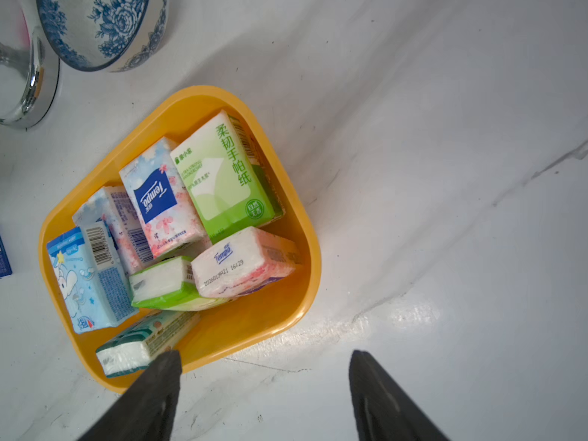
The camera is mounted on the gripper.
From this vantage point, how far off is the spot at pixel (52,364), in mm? 316 millimeters
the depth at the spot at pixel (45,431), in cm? 33.5 centimeters
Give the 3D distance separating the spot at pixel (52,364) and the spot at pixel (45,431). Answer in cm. 11.4 centimeters
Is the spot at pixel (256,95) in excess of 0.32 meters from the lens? no
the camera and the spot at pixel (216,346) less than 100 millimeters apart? no
